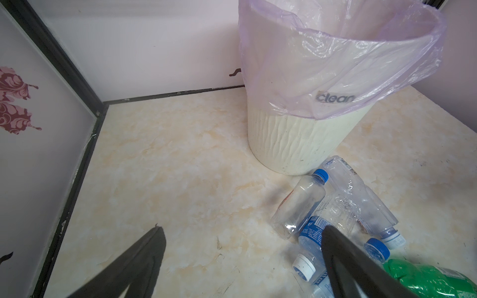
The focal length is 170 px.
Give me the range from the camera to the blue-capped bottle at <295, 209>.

Approx. 31.1 cm.

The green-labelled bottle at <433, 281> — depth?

Approx. 25.0 cm.

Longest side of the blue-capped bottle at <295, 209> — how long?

Approx. 16.7 cm.

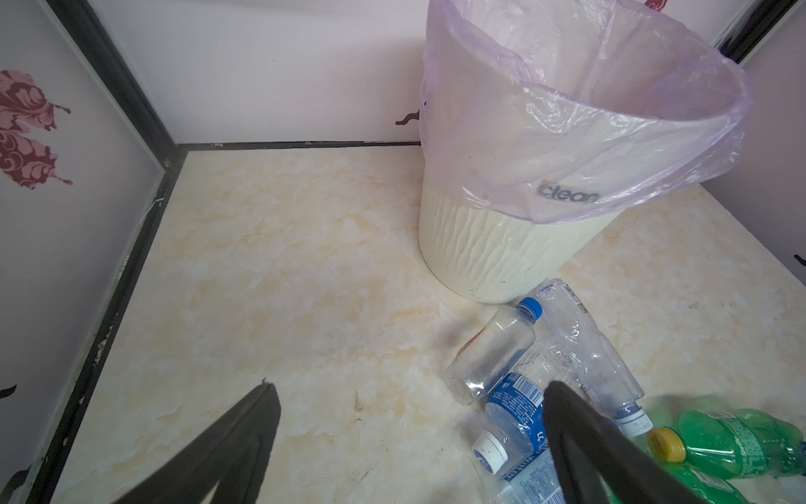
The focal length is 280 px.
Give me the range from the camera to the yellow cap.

Approx. 31.2 cm.

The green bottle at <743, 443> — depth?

Approx. 30.0 cm.

